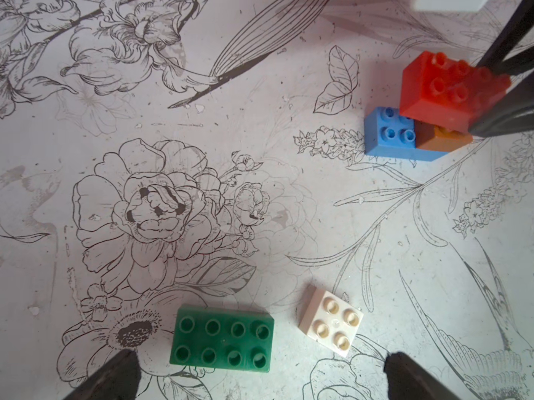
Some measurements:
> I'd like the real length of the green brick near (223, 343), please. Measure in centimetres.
6.3 centimetres
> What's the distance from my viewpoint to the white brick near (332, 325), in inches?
7.0 inches
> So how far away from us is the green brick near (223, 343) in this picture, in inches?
6.5 inches
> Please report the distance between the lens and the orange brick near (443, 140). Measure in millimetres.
192 millimetres
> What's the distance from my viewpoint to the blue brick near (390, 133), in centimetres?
20.2 centimetres
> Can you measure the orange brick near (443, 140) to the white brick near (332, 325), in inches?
6.0 inches
